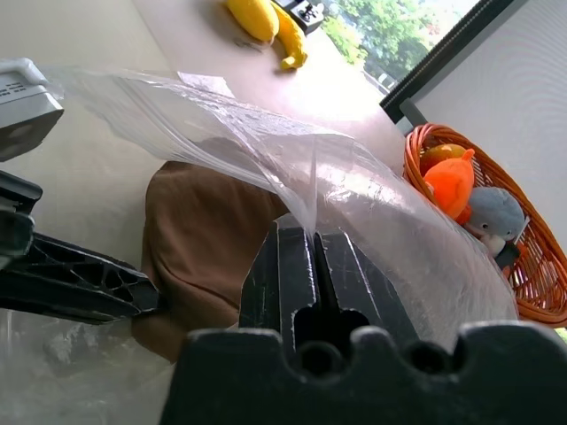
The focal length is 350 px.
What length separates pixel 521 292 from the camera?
0.39m

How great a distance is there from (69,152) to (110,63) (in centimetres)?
9.9

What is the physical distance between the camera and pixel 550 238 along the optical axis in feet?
1.39

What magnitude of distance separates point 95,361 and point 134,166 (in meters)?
0.11

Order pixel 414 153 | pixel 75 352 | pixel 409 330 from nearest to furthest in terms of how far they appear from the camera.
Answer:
pixel 409 330
pixel 75 352
pixel 414 153

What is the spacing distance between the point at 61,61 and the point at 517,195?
51.9 cm

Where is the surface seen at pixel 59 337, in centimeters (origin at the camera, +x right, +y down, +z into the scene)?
(-9.6, 5.5, 14.7)

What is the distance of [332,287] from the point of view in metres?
0.07

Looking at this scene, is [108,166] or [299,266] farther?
[108,166]

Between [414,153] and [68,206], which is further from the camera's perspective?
[414,153]

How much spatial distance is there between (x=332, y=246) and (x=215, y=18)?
41.0 centimetres

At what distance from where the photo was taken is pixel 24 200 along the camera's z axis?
13.4 cm

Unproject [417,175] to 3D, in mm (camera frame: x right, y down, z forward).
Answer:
(137, -36, 351)

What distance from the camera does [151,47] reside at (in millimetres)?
303

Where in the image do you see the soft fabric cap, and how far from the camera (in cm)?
(208,239), 20.8 cm

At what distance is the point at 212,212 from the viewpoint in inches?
8.48

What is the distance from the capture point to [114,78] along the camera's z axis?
157mm

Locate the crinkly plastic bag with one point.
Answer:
(372, 199)

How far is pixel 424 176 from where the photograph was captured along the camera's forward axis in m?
0.37
